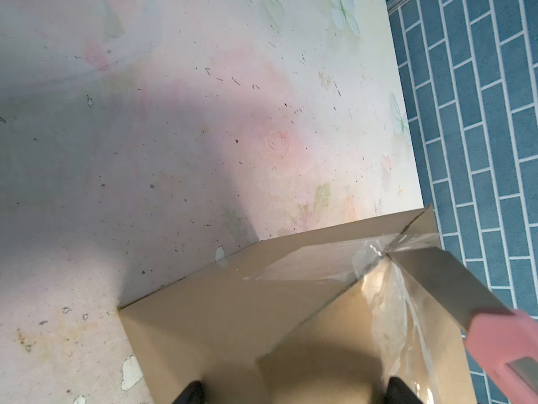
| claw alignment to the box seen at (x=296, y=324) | 0.002 m to the right, then 0.030 m up. |
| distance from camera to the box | 0.080 m. |
